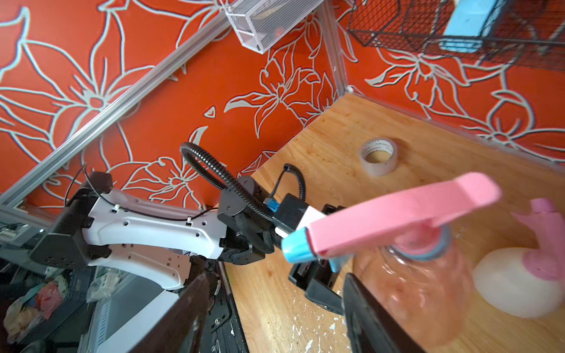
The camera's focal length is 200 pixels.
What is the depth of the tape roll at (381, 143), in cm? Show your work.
Actual size ≈ 10.2 cm
Opposite edges: (374, 139), (385, 174)
Size in pixels = sqrt((385 - 374)^2 + (174 - 139)^2) = 37 px
Distance from the camera = focal length * actual size / size in pixels = 200 * 10.2 / 37 = 55.1 cm
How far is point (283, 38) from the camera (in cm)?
63.9
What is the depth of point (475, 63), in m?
0.415
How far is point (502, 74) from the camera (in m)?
0.389
